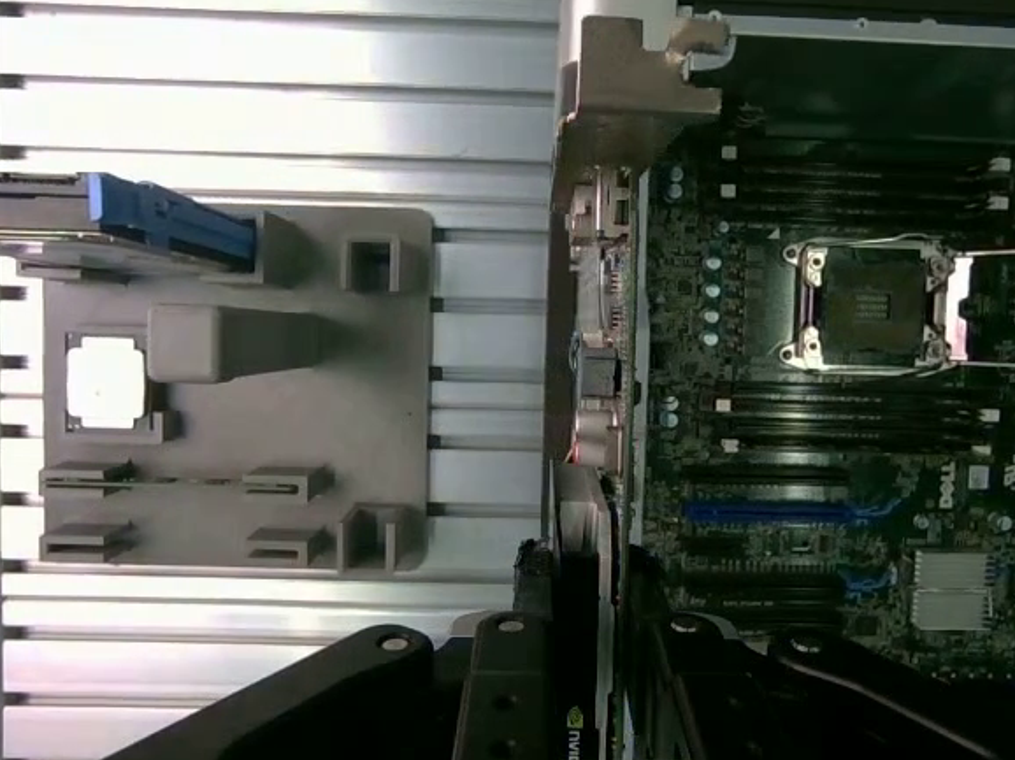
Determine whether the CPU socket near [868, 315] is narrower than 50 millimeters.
no
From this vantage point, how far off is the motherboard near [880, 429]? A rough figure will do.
about 382 millimeters
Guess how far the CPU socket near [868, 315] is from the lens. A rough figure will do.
about 380 millimeters
